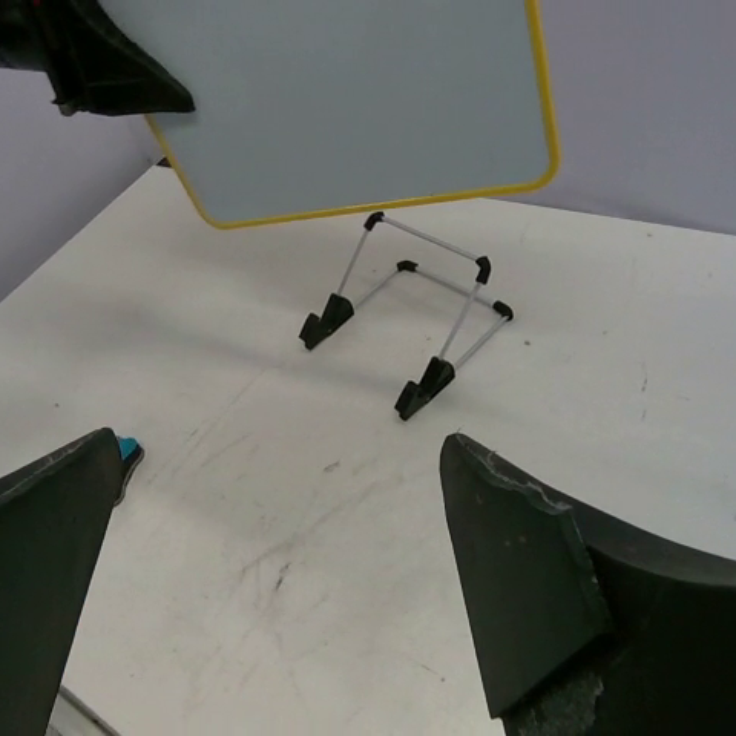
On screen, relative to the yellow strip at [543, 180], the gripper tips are lower.
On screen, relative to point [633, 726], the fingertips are higher.
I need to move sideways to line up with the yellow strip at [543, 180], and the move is 6 in to the right.
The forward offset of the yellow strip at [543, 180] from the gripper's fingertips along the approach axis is 10 in.
